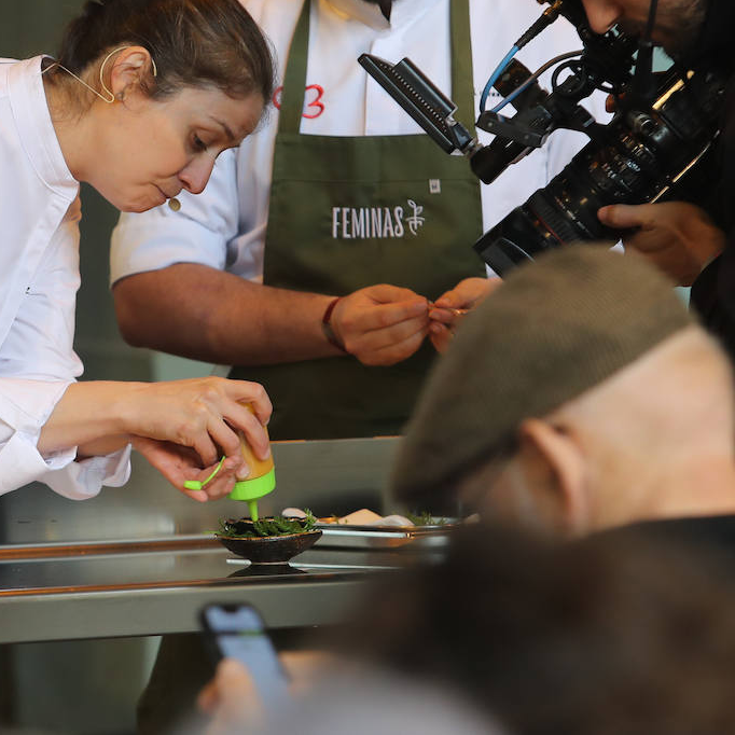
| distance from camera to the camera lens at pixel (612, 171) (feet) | 8 |
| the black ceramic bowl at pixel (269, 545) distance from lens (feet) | 8 |
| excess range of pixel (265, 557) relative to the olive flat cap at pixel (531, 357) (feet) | 2 |
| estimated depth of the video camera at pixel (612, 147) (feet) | 8 |
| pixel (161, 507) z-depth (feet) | 9 |
